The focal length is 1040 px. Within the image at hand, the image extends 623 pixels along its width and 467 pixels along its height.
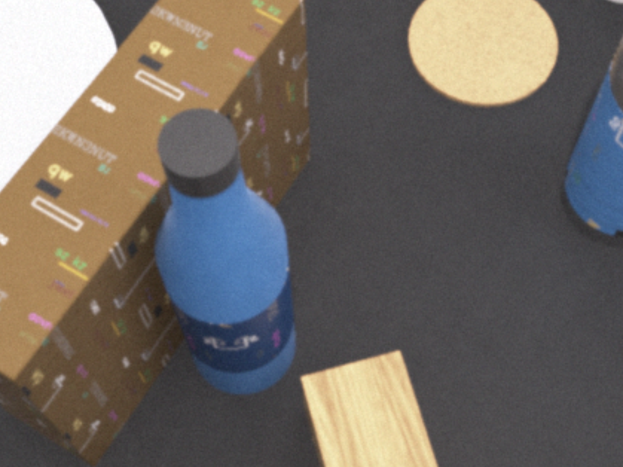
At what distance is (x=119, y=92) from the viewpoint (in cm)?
48.3

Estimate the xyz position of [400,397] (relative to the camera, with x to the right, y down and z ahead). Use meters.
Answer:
(0.046, 0.084, 0.535)

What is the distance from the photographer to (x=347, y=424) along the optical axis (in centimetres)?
52.9

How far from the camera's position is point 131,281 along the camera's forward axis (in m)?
0.49

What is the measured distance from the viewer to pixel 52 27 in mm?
683

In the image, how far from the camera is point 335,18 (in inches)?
27.41

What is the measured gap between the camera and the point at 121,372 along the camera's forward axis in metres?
0.54

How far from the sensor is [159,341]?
565 mm

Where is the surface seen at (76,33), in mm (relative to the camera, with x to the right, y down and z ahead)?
(-153, -130, 678)

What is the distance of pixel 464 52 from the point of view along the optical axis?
0.68 meters

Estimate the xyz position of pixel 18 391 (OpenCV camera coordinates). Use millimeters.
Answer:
(-126, 68, 452)

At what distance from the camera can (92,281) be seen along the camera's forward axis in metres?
0.45
